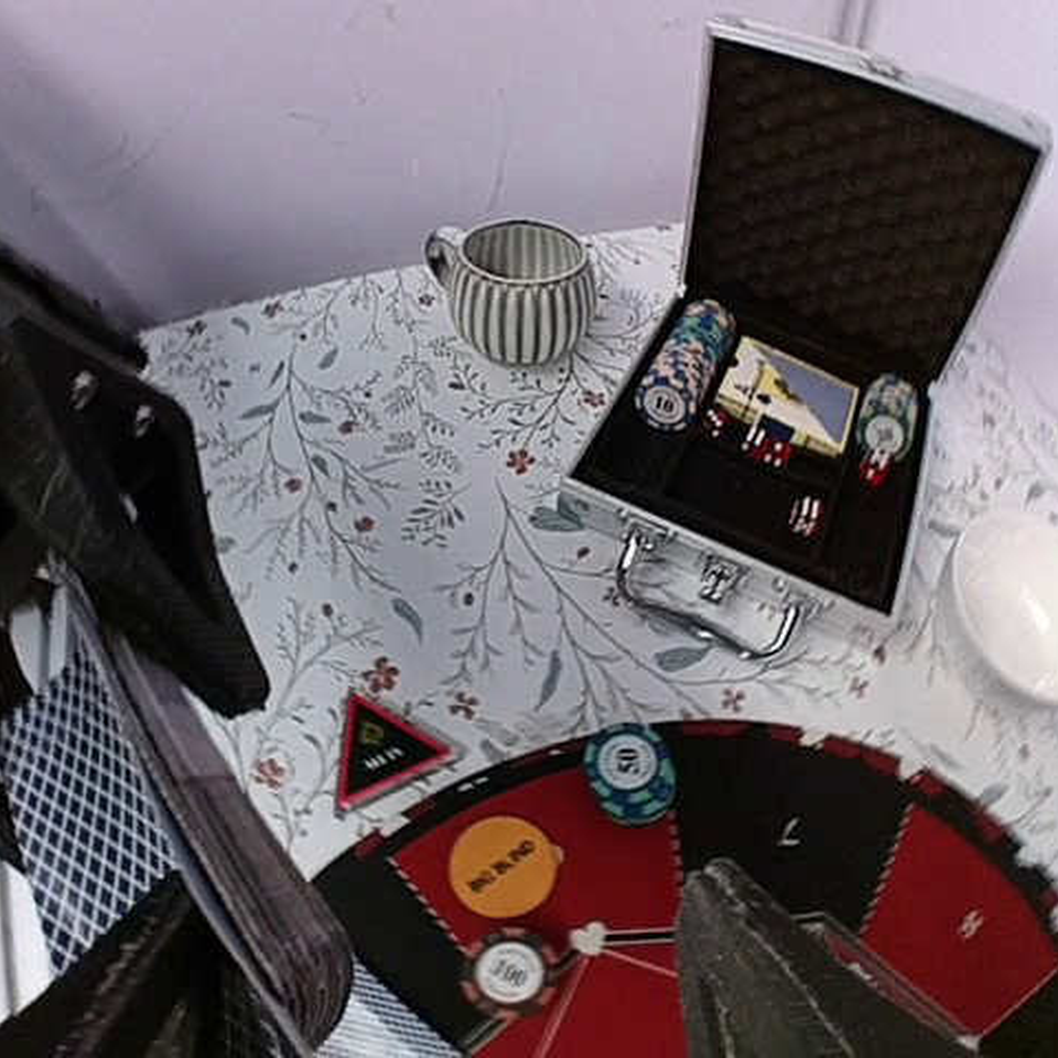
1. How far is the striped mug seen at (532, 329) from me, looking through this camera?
Approx. 468 millimetres.
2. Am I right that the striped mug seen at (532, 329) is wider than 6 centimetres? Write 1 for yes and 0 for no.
1
